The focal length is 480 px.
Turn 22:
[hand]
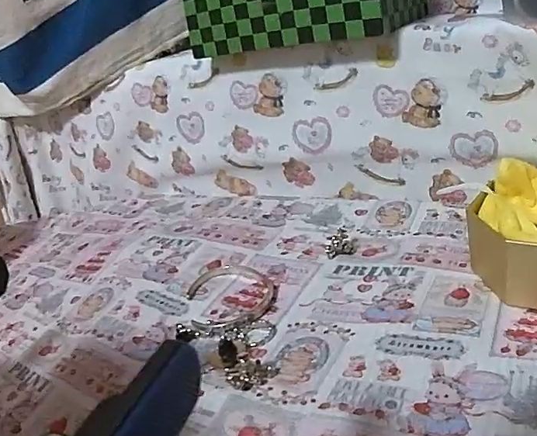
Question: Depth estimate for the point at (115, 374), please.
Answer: 25.8 cm

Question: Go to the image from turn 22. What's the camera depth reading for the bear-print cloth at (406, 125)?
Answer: 34.3 cm

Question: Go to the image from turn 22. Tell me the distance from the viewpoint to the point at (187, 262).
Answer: 35.8 cm

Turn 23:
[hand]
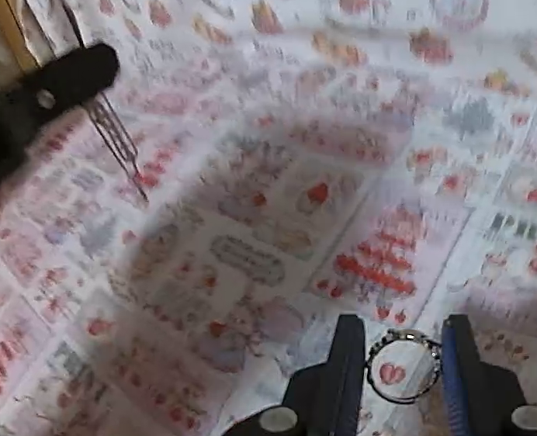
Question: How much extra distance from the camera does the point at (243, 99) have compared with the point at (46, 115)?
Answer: 19.7 cm

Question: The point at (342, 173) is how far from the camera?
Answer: 25.3 cm

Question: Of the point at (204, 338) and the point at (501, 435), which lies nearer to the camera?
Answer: the point at (501, 435)

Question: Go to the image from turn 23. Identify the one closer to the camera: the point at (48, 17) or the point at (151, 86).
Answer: the point at (151, 86)

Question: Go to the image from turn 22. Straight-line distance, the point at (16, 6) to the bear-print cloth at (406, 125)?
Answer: 43.9 cm

